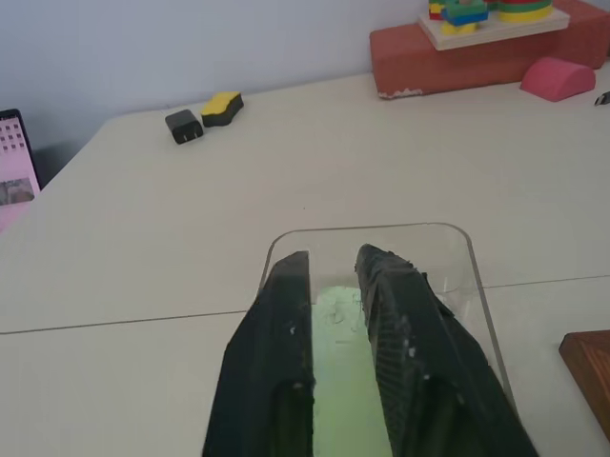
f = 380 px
Tell me how far into the scene point <575, 44> sits, measured from the camera.
[A] 1.700 metres [B] 0.455 metres [C] 0.880 metres
=> B
i need the depth for point <392, 387>
[A] 0.120 metres [B] 0.068 metres
=> B
What's the distance to point <38, 188> from the camera position?
[A] 0.868 metres [B] 1.272 metres [C] 0.593 metres
=> C
